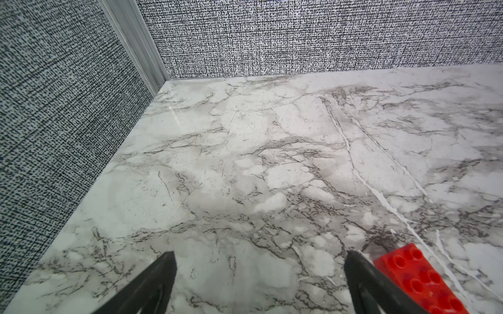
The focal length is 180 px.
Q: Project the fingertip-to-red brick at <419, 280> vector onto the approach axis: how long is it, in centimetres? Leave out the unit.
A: 1.7
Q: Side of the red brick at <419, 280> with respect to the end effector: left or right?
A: right
